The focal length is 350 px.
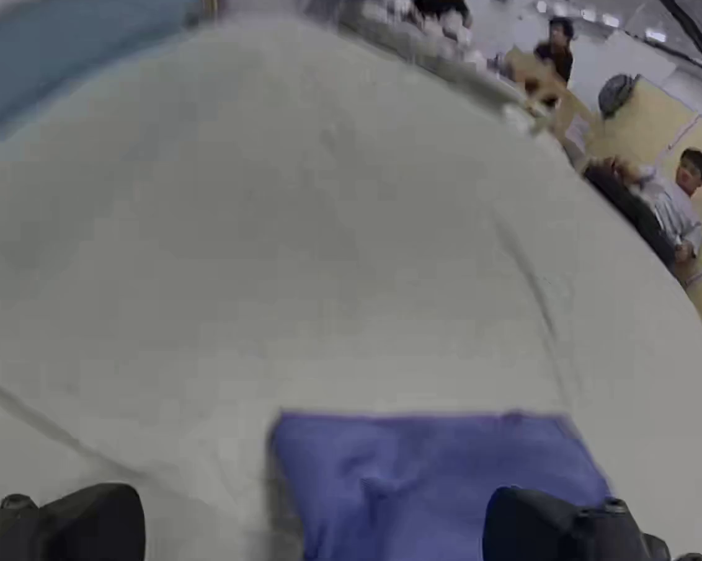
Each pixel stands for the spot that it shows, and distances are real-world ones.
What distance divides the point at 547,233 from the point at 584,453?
35.2 centimetres

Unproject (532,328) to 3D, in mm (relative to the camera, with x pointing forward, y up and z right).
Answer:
(328, -45, 185)

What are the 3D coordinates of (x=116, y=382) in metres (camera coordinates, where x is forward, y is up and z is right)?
(0.149, -0.050, -0.120)

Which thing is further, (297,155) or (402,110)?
(402,110)

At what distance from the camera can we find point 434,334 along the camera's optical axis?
263mm

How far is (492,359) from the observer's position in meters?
0.28

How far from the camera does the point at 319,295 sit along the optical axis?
0.782 ft

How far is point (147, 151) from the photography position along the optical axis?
9.84 inches

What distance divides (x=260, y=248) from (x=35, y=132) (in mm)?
242

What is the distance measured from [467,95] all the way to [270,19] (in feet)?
4.39

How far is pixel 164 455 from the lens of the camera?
5.59 inches

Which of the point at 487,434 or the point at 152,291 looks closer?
the point at 152,291

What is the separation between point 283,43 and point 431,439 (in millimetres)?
658

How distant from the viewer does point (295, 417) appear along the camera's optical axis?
0.594ft

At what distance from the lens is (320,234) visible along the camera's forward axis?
10.77 inches

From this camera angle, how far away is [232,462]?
155 mm

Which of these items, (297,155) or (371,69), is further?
(371,69)

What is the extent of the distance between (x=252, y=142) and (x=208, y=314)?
19.1 centimetres

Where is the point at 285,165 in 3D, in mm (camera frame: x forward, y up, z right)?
(308, 106, -58)

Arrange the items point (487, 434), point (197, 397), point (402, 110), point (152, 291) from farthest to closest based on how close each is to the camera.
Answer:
1. point (402, 110)
2. point (487, 434)
3. point (152, 291)
4. point (197, 397)

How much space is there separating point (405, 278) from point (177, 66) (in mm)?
377

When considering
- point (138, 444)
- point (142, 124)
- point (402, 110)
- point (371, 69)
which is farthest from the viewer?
point (371, 69)

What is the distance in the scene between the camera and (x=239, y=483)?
0.15m
